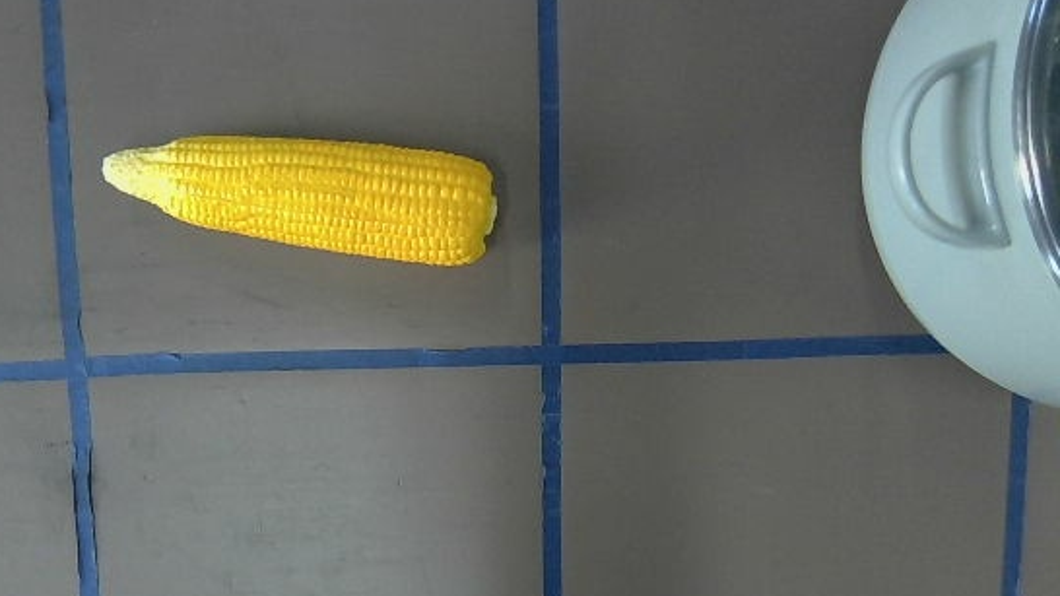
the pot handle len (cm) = 6.5
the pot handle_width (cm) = 3.4
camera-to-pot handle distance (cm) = 32.4
